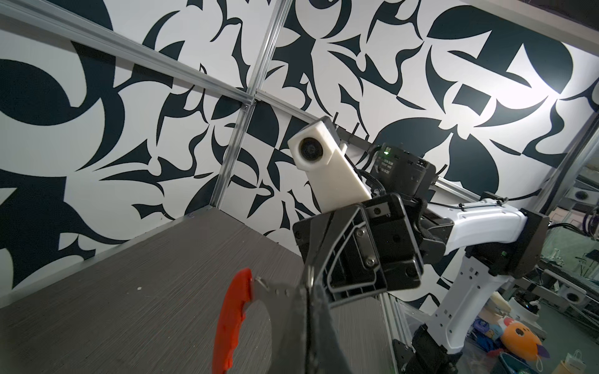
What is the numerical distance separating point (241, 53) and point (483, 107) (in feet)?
2.568

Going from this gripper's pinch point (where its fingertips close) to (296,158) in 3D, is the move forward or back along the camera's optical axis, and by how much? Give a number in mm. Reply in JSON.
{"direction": "forward", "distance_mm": 82}

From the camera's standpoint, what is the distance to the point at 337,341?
64 mm

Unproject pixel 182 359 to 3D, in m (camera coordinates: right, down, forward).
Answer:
(-0.214, 0.291, 0.358)

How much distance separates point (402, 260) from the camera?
0.162 metres

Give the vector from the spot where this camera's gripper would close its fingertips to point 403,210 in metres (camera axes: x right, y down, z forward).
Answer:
(0.078, -0.027, 0.074)

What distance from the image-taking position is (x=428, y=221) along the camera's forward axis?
0.287 meters

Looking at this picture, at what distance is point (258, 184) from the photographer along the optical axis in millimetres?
843

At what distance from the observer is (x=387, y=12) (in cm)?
67.6

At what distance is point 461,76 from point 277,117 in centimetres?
62.3

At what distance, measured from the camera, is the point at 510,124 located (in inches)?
26.13

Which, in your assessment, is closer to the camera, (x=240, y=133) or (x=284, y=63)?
(x=284, y=63)

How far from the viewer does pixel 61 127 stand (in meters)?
0.332

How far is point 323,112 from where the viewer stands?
0.757 metres

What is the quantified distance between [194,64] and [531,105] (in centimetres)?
98.2

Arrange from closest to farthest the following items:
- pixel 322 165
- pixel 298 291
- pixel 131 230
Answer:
1. pixel 298 291
2. pixel 322 165
3. pixel 131 230

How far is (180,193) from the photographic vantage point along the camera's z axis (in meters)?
0.662

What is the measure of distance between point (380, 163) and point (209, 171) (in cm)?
68.4

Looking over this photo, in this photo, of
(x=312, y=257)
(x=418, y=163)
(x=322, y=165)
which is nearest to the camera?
(x=312, y=257)

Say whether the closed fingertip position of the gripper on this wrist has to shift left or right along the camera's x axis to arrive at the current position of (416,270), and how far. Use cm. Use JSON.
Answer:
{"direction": "right", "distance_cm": 8.0}

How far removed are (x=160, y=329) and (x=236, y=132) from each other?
1.964 ft

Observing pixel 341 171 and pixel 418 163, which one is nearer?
pixel 341 171

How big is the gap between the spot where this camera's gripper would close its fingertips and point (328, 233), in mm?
59

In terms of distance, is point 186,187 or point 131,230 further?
point 186,187

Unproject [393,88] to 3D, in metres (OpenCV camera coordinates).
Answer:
(0.291, -0.283, 0.707)

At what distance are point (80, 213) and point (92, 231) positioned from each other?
0.055 metres

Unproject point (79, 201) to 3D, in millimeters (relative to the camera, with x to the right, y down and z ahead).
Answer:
(-436, 40, 399)
